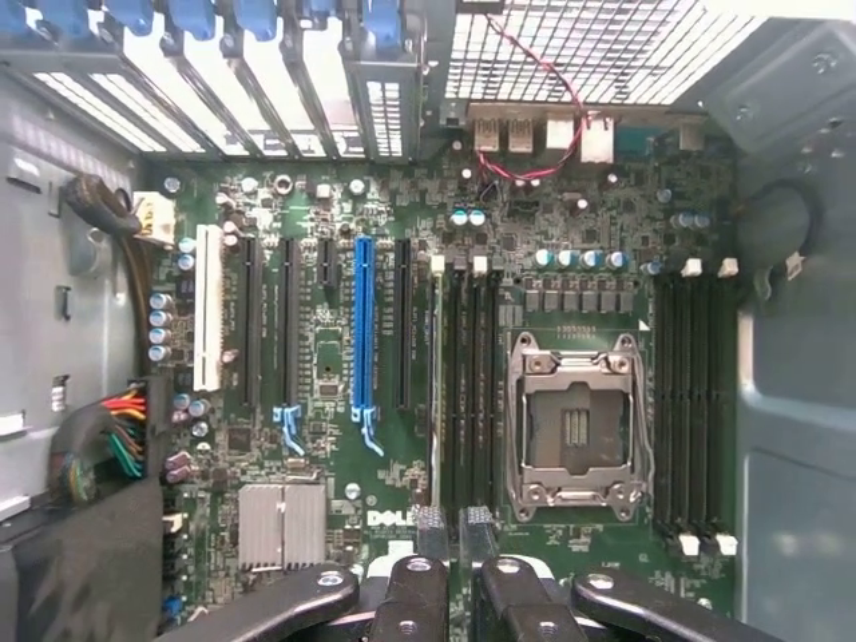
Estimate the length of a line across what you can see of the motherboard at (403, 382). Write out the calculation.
Actual span ≈ 30.6 cm
Edge pixels: (176, 384), (732, 380)
Span in pixels = √((732 − 176)² + (384 − 380)²) = 556 px
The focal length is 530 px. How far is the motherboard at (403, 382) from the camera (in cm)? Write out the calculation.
Depth = focal length × actual span / span in pixels = 530 × 30.6 / 556 = 29.2 cm
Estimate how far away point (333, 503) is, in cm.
28.5
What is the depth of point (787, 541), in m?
0.255
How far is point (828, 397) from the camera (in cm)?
23.3
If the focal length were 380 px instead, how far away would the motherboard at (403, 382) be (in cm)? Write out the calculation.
Depth = focal length × actual span / span in pixels = 380 × 30.6 / 556 = 20.9 cm
